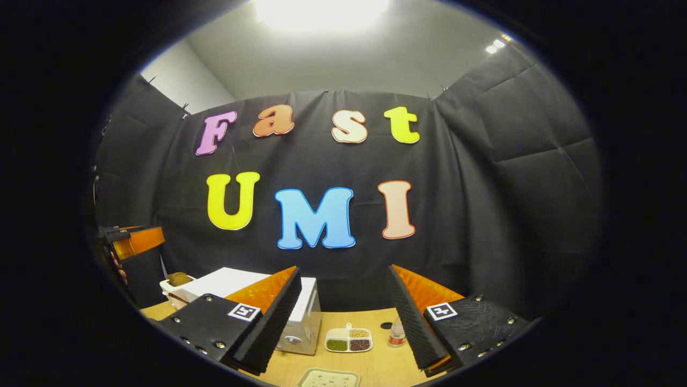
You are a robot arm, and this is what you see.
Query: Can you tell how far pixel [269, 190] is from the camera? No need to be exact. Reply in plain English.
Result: 75 centimeters from the camera.
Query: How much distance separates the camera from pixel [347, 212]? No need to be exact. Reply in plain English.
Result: 77 centimeters.
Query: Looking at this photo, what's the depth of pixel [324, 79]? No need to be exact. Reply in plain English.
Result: It's roughly 160 centimeters from the lens.
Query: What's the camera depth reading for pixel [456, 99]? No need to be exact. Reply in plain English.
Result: Roughly 65 centimeters from the viewpoint.
